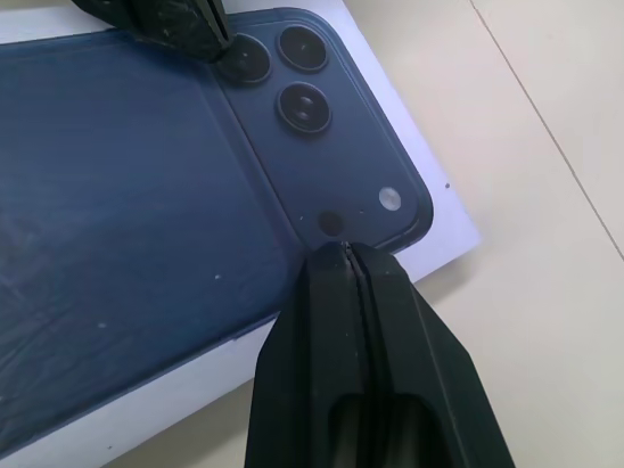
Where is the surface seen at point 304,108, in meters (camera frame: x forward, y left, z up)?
(0.127, 0.002, 0.036)

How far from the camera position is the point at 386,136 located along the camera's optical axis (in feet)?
0.44

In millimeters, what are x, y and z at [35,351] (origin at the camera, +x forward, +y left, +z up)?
(80, 50, -21)

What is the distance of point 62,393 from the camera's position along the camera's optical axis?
81 millimetres

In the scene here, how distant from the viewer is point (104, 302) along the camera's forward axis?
86 millimetres

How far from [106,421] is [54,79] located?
75 mm

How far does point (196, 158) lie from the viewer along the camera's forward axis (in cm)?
10.5

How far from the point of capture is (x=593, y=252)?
0.19m

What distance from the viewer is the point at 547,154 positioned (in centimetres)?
20.0

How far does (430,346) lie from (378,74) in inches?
4.45

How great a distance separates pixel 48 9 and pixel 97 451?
0.11 metres

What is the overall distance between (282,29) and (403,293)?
0.10 m

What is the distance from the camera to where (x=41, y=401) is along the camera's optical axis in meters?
0.08

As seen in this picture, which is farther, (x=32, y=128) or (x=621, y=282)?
(x=621, y=282)

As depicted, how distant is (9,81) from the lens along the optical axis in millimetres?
96

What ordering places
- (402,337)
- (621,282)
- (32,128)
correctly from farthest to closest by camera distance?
(621,282)
(32,128)
(402,337)

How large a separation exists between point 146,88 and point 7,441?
0.264 feet

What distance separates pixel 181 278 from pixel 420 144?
95mm

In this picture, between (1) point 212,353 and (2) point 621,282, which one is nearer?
(1) point 212,353

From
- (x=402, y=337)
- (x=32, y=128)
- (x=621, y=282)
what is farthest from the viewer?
(x=621, y=282)

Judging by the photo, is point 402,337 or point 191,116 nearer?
point 402,337

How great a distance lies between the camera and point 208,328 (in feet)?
0.31

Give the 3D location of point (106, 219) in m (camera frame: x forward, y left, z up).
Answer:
(0.092, 0.042, 0.003)
